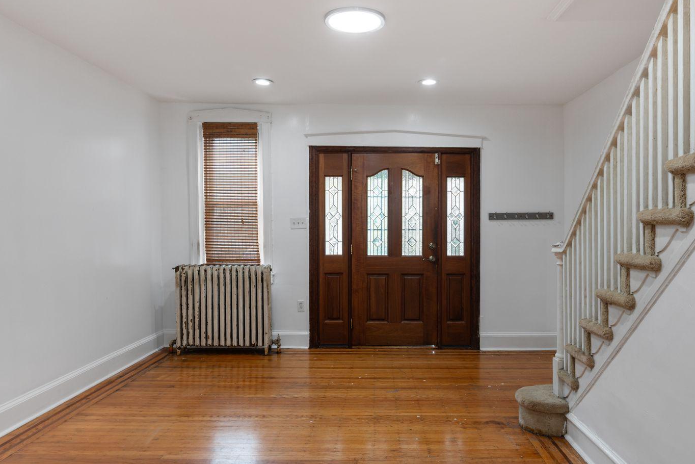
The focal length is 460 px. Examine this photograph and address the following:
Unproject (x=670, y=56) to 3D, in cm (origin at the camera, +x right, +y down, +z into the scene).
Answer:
(133, -72, 181)

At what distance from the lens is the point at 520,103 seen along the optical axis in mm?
4877

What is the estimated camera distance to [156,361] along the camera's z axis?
15.2 feet

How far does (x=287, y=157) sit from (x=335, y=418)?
9.54ft

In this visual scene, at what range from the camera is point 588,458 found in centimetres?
247

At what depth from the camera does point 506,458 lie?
256 cm

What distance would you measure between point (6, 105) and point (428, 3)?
2711mm

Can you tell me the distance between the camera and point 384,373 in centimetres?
417

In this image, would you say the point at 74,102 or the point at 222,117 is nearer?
the point at 74,102

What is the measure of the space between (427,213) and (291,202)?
1515 mm

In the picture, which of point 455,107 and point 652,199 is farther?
point 455,107

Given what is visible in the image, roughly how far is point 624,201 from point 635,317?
560mm

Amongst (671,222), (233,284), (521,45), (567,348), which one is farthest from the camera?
(233,284)

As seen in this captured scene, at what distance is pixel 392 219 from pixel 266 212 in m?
1.39

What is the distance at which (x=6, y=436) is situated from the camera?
2.97 meters

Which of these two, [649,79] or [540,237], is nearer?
[649,79]

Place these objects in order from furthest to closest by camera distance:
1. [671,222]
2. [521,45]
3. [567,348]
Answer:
[521,45] → [567,348] → [671,222]

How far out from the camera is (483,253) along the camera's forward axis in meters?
4.98

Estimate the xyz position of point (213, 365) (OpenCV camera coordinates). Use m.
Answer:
(-1.29, 1.29, 4.51)

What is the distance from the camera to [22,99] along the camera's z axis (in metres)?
3.13

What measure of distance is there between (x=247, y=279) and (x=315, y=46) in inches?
98.8

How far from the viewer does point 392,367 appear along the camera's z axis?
4345 mm

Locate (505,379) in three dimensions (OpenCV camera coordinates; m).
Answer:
(1.39, 1.30, 3.95)
